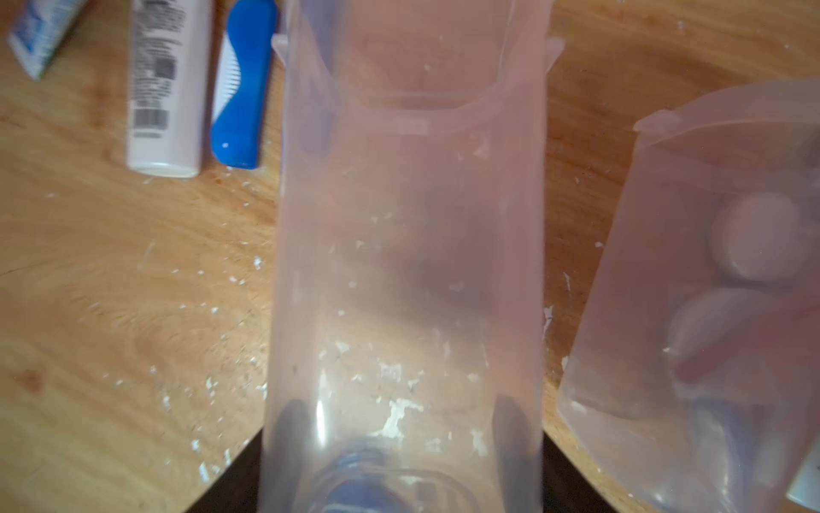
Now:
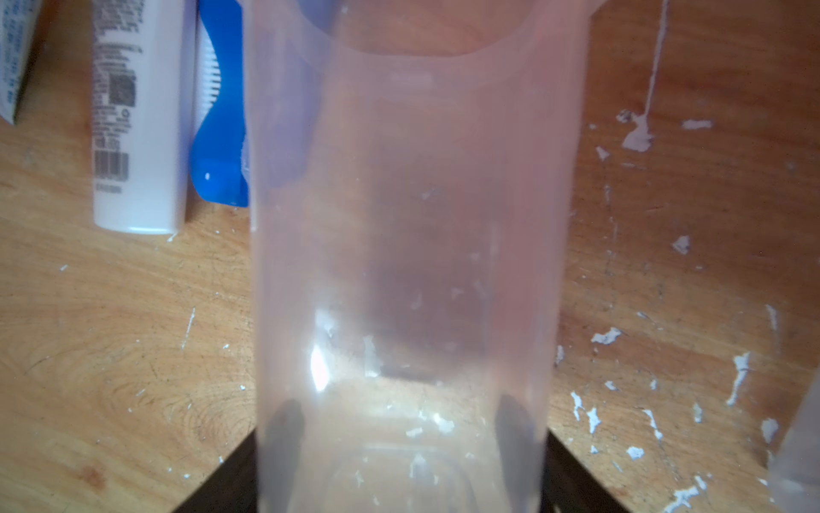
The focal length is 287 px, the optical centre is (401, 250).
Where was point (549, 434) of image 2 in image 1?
on the gripper
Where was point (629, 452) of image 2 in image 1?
[473, 377]
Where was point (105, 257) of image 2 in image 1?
[89, 190]
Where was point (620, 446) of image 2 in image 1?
[466, 372]
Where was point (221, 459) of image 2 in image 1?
[152, 368]
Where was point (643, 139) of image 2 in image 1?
[489, 152]
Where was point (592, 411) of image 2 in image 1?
[448, 343]
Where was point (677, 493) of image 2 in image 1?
hidden
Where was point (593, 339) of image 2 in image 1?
[451, 288]
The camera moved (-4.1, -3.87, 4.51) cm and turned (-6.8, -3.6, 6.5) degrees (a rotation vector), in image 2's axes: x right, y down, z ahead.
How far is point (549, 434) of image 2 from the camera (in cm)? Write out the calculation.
In image 1: it moves with the camera, so can't triangulate
Depth ≈ 7.7 cm
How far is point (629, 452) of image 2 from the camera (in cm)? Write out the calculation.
In image 1: (473, 377)
Lens distortion: small, but non-square pixels can throw off triangulation
Depth ≈ 12.5 cm
